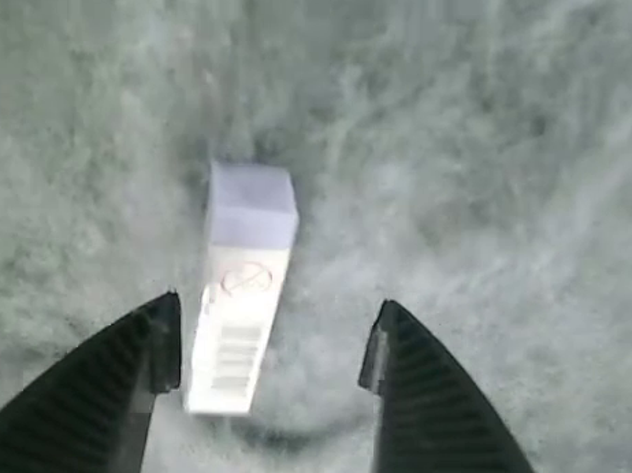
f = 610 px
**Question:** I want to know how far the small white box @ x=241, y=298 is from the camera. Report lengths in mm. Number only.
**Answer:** 118

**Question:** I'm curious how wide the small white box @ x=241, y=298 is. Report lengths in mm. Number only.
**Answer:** 14

